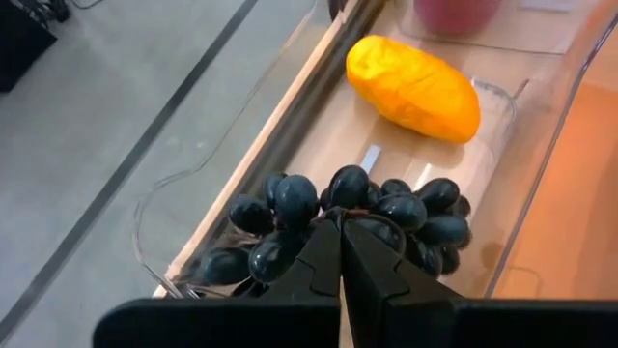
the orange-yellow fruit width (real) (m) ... 0.05
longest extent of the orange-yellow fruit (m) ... 0.11
